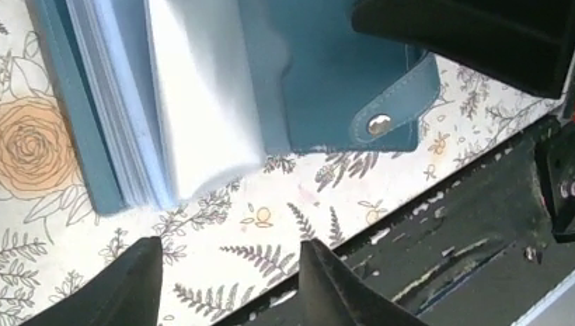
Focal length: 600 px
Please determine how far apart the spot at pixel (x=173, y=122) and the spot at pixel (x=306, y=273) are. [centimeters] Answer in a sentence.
Taking depth into account, the spot at pixel (x=173, y=122) and the spot at pixel (x=306, y=273) are 12.2 centimeters apart.
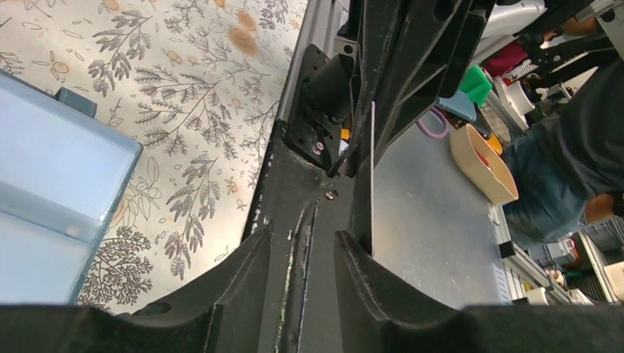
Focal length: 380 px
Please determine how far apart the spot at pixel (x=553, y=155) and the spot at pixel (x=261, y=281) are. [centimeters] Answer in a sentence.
Taking depth into account, the spot at pixel (x=553, y=155) and the spot at pixel (x=261, y=281) are 138.1 centimeters apart.
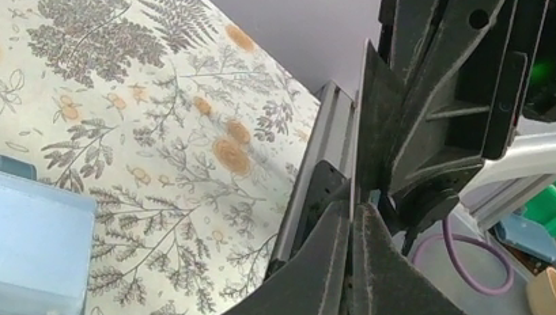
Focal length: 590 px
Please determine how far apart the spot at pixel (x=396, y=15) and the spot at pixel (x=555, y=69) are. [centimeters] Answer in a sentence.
Taking depth into account, the spot at pixel (x=396, y=15) and the spot at pixel (x=555, y=69) are 15.0 centimeters apart.
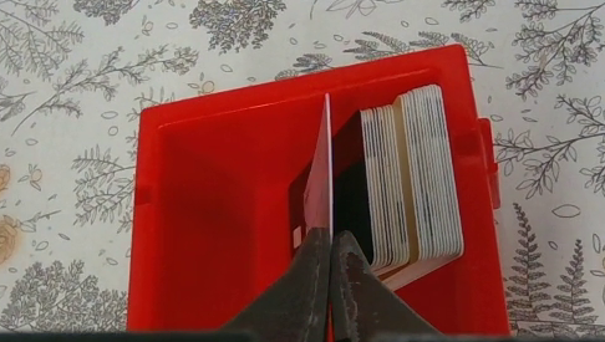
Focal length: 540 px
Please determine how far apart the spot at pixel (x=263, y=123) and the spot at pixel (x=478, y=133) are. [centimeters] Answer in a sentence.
Taking depth into account, the spot at pixel (x=263, y=123) and the spot at pixel (x=478, y=133) are 7.7 centimeters apart.
